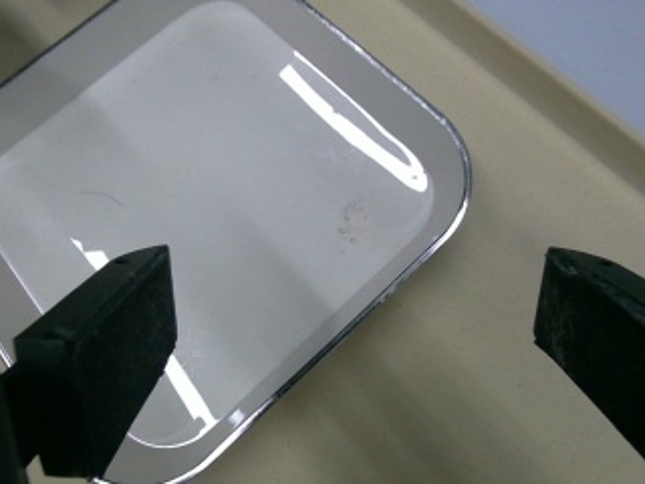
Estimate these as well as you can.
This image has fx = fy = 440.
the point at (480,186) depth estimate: 5.9 in.
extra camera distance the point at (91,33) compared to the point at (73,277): 1.2 in.
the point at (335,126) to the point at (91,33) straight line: 4.5 in.
